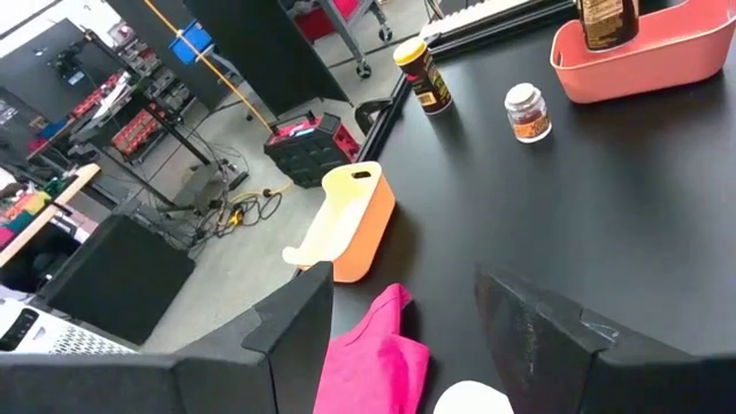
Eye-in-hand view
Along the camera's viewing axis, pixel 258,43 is 2.911m out.
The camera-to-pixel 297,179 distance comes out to 2.393m.
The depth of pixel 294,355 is 0.068m.
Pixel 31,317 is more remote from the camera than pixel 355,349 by 0.645m.
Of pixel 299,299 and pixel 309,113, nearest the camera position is pixel 299,299.
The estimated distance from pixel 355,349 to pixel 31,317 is 1.123m.
